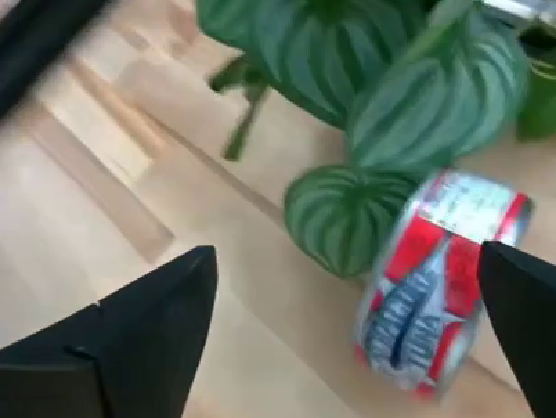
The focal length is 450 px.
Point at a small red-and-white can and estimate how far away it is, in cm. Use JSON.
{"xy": [437, 285], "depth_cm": 13.2}
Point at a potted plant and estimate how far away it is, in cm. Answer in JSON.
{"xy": [430, 71], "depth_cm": 15.3}
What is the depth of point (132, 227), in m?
0.28
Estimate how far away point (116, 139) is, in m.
0.32
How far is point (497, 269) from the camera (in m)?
0.10
